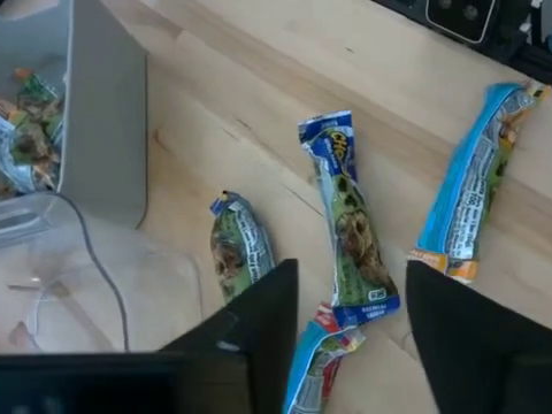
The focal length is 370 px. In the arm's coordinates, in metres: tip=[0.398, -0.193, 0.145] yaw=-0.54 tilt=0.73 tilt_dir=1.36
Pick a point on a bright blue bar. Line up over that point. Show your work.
Bright blue bar: at (474, 173)
Going straight down, the gripper lands at: (392, 307)
Error right in the image ≈ 0.051 m
Error up in the image ≈ 0.070 m
Image right, in the arm's axes = (cos(yaw), sin(yaw)) = (cos(-0.54), sin(-0.54)) = (0.858, -0.514)
Image up, in the arm's axes = (-sin(yaw), cos(yaw)) = (0.514, 0.858)
Move = error right * image right + error up * image up = 0.051 * (0.858, -0.514) + 0.070 * (0.514, 0.858) = (0.080, 0.034) m
Target = tip + move = (0.398, -0.193) + (0.080, 0.034) = (0.478, -0.159) m
Length of the move = sqrt(0.080^2 + 0.034^2) = 0.087 m
Lined up before moving (within 0.02 m)? 0.087 >= 0.02, so no
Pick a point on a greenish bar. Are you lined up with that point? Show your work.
Greenish bar: at (236, 247)
Going straight down, the gripper lands at: (392, 307)
Error right in the image ≈ -0.095 m
Error up in the image ≈ 0.038 m
Image right, in the arm's axes = (cos(yaw), sin(yaw)) = (cos(-0.54), sin(-0.54)) = (0.858, -0.514)
Image up, in the arm's axes = (-sin(yaw), cos(yaw)) = (0.514, 0.858)
Move = error right * image right + error up * image up = -0.095 * (0.858, -0.514) + 0.038 * (0.514, 0.858) = (-0.062, 0.081) m
Target = tip + move = (0.398, -0.193) + (-0.062, 0.081) = (0.336, -0.112) m
Length of the move = sqrt((-0.062)^2 + 0.081^2) = 0.102 m
Lined up (within 0.02 m)? 0.102 >= 0.02, so no
